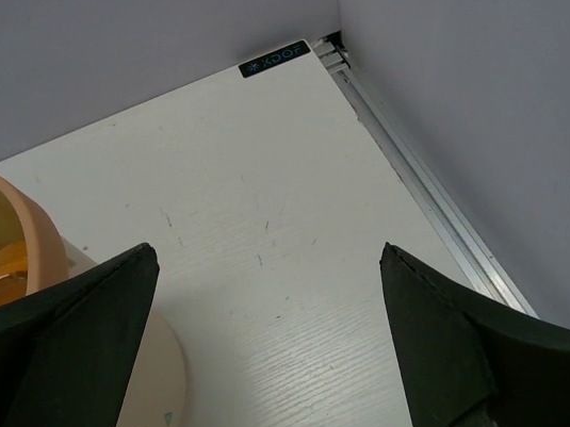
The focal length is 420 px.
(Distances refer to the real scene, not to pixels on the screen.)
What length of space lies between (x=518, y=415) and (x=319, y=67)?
594 millimetres

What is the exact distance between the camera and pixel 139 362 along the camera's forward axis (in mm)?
322

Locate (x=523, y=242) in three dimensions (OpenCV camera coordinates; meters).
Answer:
(0.233, 0.028, 0.404)

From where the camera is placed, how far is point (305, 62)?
0.617 m

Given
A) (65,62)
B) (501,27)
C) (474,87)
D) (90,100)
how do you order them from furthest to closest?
(90,100) → (65,62) → (474,87) → (501,27)

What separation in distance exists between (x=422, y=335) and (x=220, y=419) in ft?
1.124

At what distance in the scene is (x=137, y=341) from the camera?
133 millimetres

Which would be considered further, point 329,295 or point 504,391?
point 329,295

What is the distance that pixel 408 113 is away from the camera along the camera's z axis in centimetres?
53.3

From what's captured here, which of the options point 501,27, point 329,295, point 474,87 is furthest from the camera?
point 329,295

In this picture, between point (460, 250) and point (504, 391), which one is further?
point (460, 250)

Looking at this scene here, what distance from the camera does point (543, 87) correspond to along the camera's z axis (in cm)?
30.4

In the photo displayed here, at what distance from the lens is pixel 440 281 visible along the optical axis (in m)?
0.107

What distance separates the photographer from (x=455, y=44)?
0.383 meters

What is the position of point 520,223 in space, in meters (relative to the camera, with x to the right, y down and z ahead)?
(0.226, 0.009, 0.398)

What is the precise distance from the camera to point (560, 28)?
0.270 metres

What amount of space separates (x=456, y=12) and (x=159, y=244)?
39.6cm

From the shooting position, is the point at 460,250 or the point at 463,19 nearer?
the point at 463,19

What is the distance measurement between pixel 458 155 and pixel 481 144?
5.0cm

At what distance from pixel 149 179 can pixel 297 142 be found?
203 millimetres

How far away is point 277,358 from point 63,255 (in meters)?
0.241

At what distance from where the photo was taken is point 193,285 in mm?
467

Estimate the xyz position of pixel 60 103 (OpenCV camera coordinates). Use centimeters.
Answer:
(-32.3, -15.8, 59.3)
